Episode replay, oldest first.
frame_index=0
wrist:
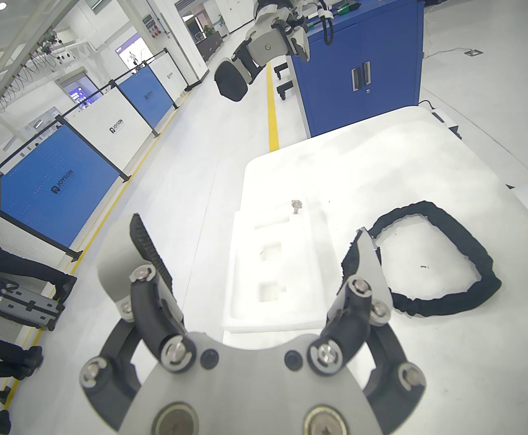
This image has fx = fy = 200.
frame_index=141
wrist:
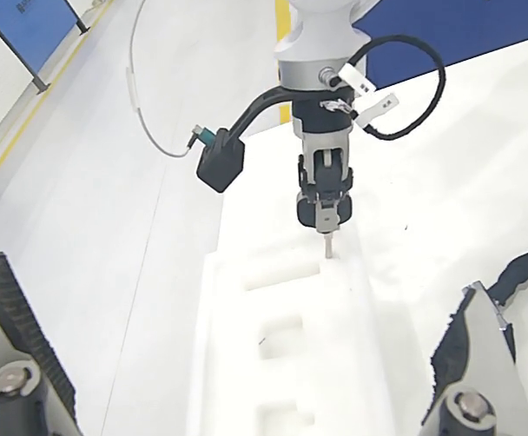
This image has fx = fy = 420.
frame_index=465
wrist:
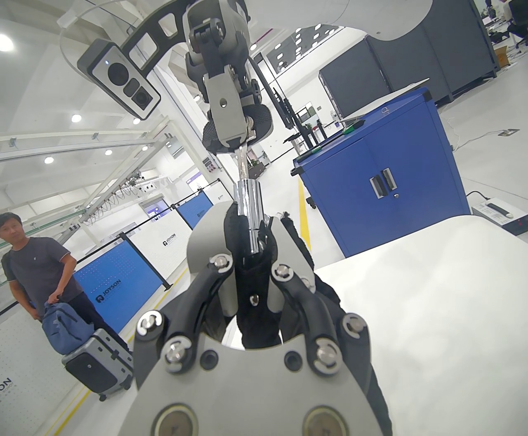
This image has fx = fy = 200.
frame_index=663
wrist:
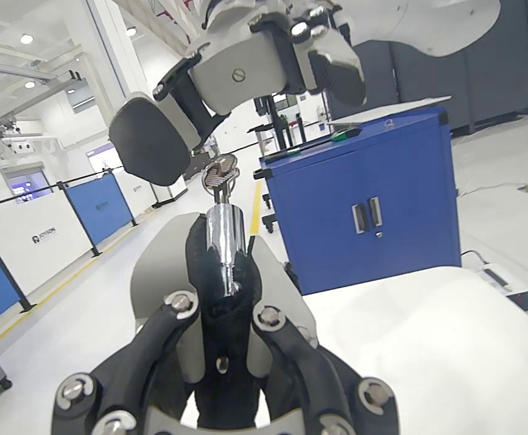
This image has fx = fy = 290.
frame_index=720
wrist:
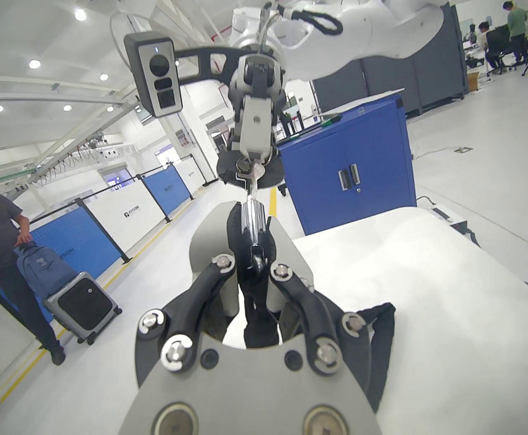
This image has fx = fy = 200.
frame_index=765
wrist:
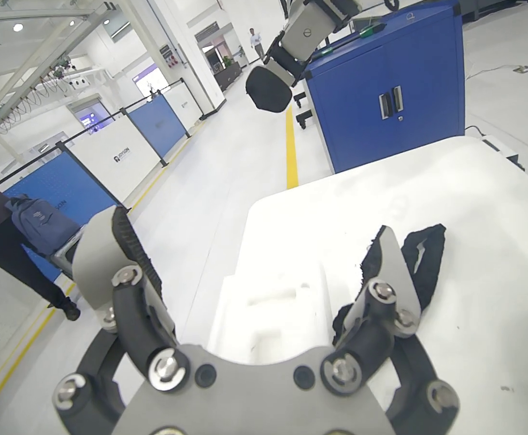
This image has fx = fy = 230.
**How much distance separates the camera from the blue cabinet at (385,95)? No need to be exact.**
99 cm

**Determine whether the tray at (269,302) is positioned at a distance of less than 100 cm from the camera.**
yes

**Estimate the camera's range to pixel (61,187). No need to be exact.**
253 cm

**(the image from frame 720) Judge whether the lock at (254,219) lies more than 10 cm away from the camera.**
yes

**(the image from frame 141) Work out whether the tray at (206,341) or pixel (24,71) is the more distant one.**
pixel (24,71)

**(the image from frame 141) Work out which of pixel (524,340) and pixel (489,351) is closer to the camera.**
pixel (489,351)

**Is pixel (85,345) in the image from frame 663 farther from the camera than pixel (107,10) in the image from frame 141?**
no

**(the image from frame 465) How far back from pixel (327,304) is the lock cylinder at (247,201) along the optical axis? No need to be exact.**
4 cm

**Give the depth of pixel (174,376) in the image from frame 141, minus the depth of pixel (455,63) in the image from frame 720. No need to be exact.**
-180 cm

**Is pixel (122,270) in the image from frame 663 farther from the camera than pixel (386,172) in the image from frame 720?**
yes

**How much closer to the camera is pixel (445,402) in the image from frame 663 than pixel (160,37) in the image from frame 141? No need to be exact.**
333 cm

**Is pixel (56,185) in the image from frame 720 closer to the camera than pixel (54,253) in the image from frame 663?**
no

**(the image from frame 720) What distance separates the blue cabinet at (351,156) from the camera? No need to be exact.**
97 cm

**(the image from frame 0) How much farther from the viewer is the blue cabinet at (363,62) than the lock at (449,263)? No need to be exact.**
62 cm

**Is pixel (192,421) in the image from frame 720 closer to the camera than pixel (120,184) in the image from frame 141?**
yes

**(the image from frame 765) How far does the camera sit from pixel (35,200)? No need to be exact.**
156 cm

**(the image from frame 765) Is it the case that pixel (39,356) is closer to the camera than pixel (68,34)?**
yes

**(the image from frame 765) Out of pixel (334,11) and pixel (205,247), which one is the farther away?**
pixel (205,247)

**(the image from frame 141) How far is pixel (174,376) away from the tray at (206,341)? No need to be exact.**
92 cm

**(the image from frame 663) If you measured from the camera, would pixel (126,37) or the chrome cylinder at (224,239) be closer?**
the chrome cylinder at (224,239)

